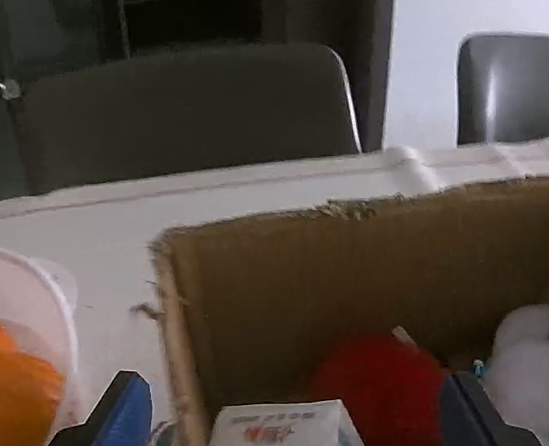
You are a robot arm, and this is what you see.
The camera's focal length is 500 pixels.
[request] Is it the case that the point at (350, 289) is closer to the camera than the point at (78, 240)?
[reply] yes
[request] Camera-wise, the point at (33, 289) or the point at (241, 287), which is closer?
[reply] the point at (241, 287)
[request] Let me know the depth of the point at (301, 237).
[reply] ~0.212 metres
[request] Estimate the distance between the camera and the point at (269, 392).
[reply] ~0.273 metres
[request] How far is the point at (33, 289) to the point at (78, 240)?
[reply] ~0.141 metres
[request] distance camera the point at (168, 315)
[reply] ~0.168 metres
